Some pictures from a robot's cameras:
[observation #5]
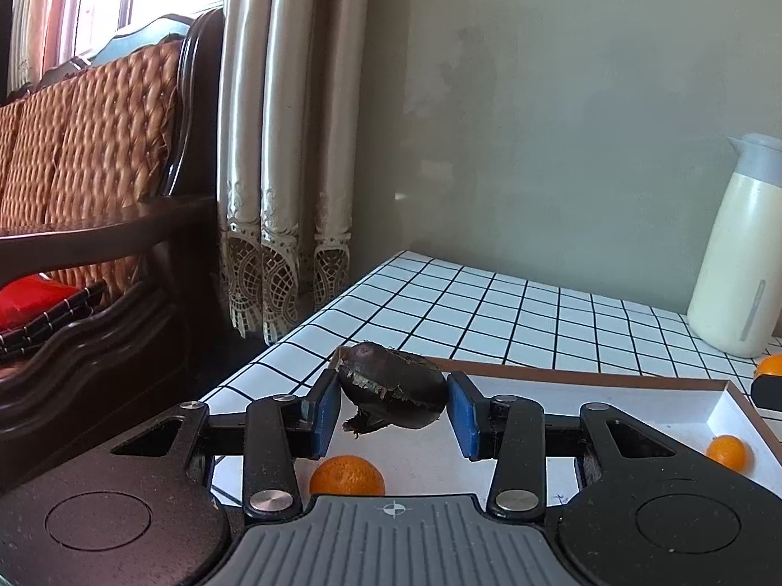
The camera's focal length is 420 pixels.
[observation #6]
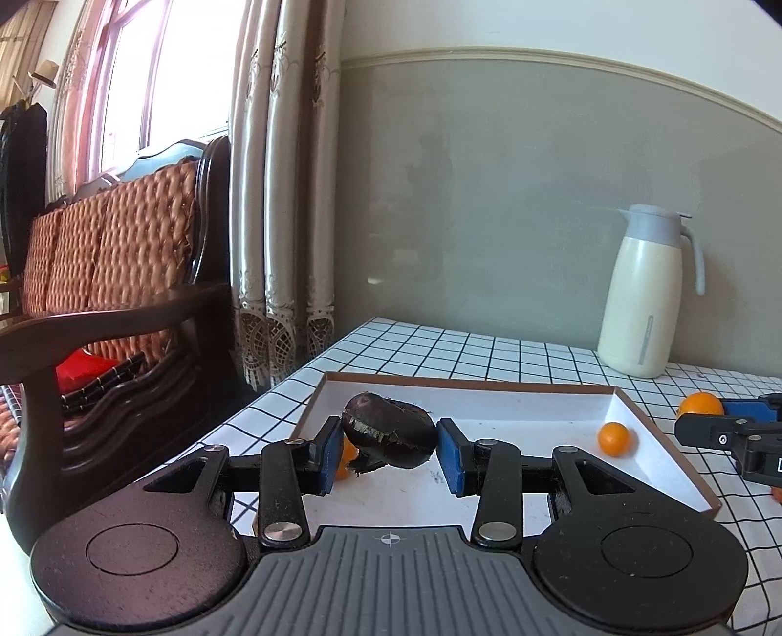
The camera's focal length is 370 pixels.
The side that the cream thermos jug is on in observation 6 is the right.
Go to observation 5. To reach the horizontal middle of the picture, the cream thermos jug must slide left.
